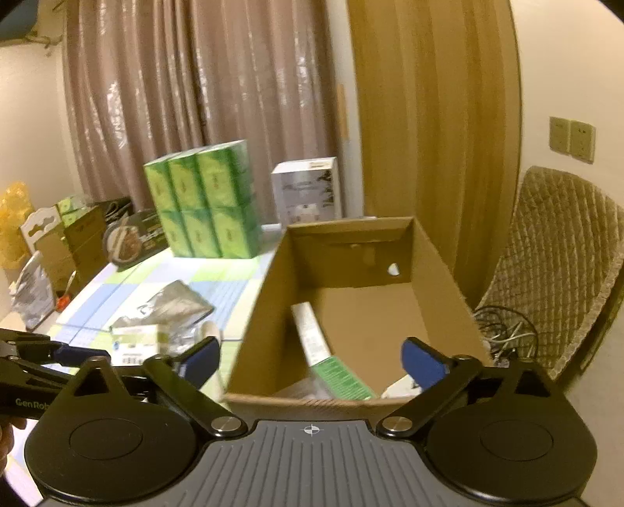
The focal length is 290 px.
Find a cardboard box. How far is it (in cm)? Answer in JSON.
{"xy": [306, 187], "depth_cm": 62.1}
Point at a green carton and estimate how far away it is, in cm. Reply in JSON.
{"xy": [224, 168], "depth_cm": 55.7}
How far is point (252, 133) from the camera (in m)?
1.45
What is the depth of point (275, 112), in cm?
138.2
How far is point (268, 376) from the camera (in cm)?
31.3
